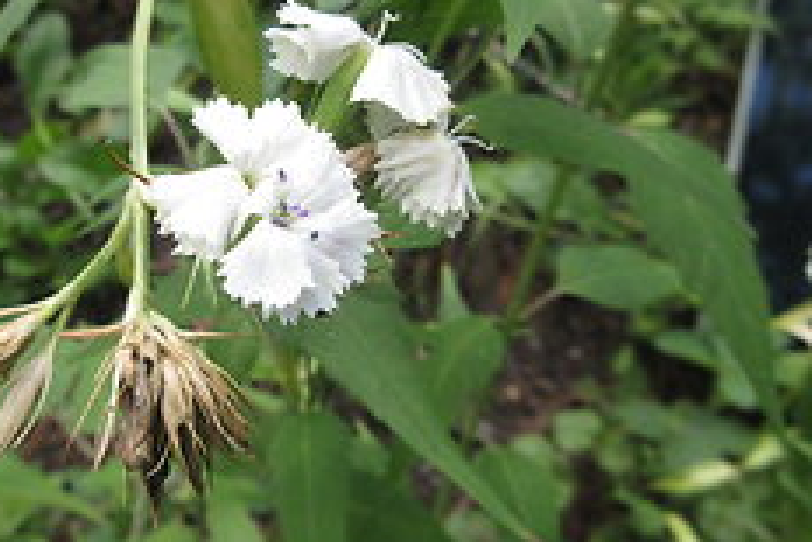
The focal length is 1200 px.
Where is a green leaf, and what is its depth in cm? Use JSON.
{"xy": [666, 211], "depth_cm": 19.8}
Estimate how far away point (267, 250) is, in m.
0.140
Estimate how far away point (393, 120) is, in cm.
15.5
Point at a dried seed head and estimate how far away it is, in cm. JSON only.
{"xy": [169, 407], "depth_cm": 13.2}
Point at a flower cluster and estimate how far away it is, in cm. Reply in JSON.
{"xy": [309, 176], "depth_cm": 14.2}
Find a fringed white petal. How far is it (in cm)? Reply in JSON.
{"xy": [428, 180], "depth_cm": 15.2}
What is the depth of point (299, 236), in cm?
14.1
